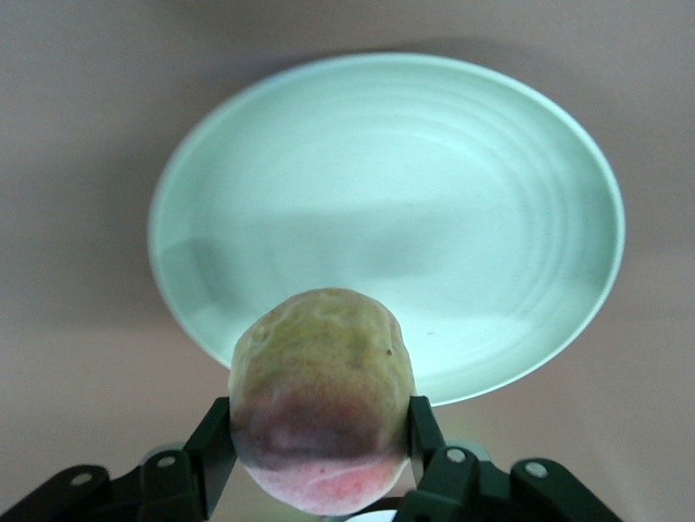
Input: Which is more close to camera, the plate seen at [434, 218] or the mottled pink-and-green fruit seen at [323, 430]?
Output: mottled pink-and-green fruit
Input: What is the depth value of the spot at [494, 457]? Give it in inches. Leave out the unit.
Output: 14.6
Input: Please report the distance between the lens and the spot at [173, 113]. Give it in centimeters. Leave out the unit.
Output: 17.8
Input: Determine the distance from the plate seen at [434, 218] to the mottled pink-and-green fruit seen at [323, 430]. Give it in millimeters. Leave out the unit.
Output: 116
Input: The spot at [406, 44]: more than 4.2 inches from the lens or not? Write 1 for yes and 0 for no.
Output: 1
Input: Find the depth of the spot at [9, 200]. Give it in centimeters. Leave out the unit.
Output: 20.9
